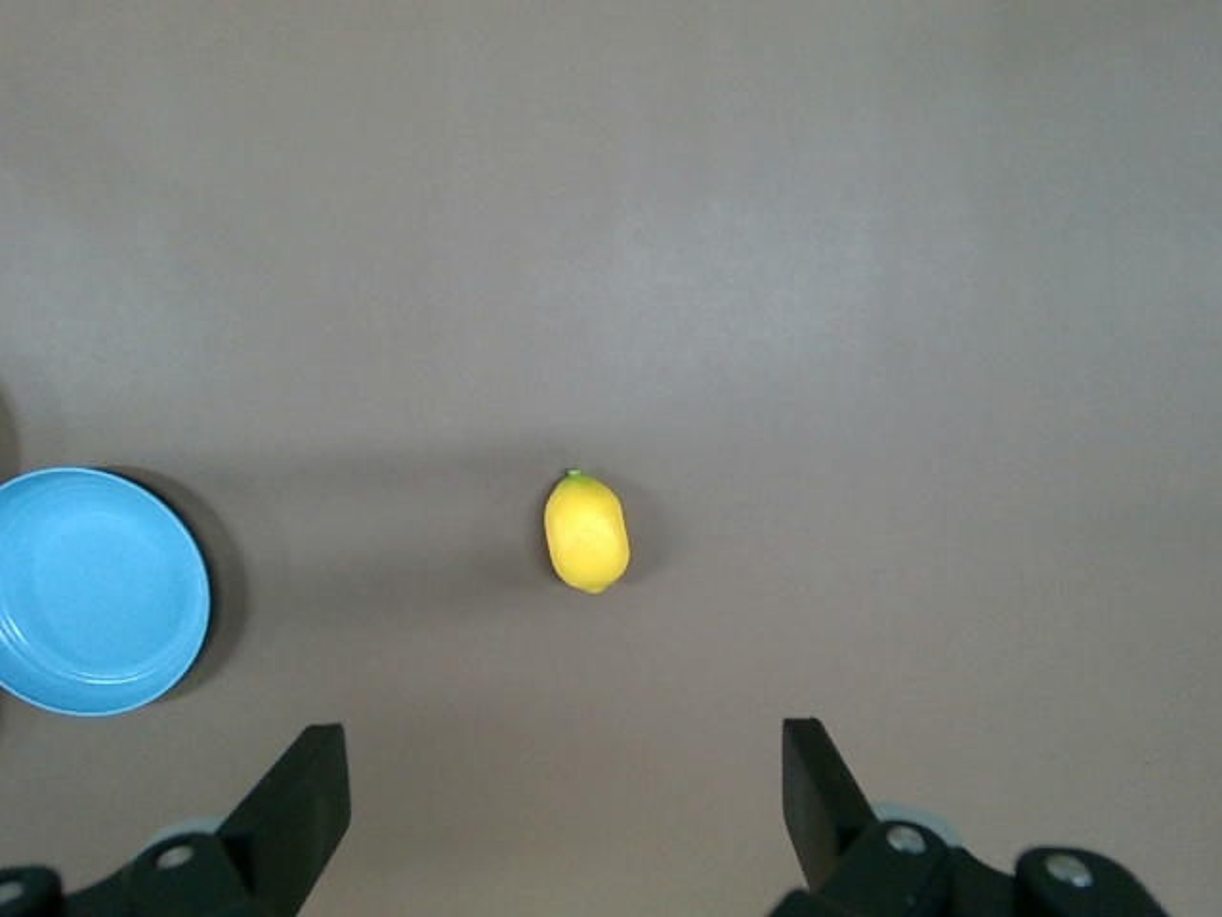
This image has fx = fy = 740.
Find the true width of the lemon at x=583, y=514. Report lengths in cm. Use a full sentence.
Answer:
A gripper closing on the lemon at x=583, y=514 needs an opening of about 5.9 centimeters.
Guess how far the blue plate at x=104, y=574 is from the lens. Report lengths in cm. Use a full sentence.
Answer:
Looking through the camera, the blue plate at x=104, y=574 is about 58.0 centimeters away.
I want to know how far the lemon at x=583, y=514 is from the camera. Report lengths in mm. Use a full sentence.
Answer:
The lemon at x=583, y=514 lies at roughly 531 millimeters from the camera.
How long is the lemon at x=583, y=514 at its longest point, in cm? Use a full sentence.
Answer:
End to end, the lemon at x=583, y=514 spans about 9.2 centimeters.
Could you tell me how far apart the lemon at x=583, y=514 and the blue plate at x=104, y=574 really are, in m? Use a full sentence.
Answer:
The real-world distance between the lemon at x=583, y=514 and the blue plate at x=104, y=574 is approximately 0.389 meters.
